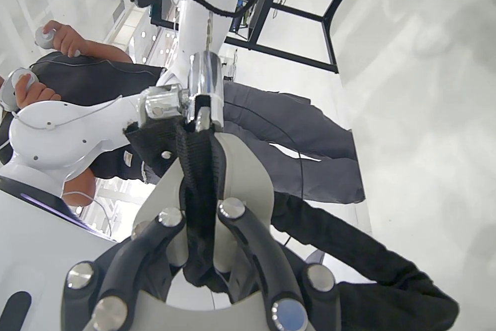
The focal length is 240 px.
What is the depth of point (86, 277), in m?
0.067
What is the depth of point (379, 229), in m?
0.315
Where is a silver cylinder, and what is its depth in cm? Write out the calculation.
Pixel: (204, 77)
Endpoints: (188, 90), (223, 90)
Span in the image = 223 - 188 = 35 px
Physical span: about 1.8 cm
Distance = focal length * physical span / span in the image = 240 * 1.8 / 35 = 12.3 cm
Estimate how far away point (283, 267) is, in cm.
6.6
